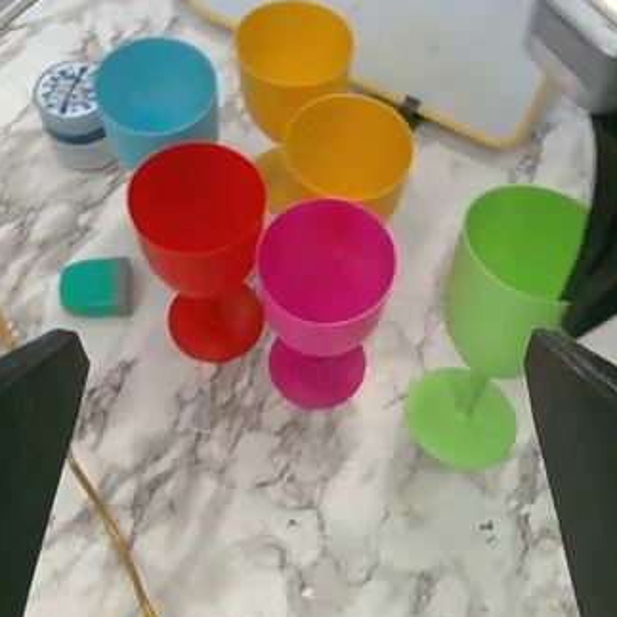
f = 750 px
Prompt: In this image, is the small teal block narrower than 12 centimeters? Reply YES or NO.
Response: YES

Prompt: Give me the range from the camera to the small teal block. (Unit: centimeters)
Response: 57.5 centimeters

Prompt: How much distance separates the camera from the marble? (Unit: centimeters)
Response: 50.9 centimeters

